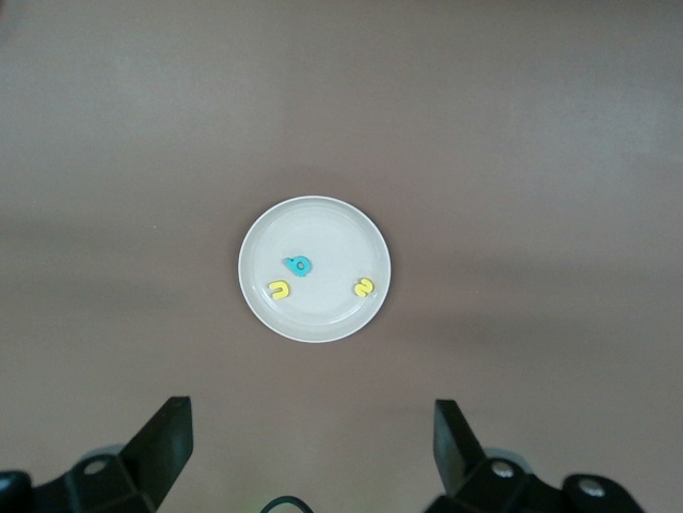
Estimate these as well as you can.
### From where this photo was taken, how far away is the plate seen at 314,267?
22.0 inches

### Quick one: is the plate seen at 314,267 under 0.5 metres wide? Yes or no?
yes

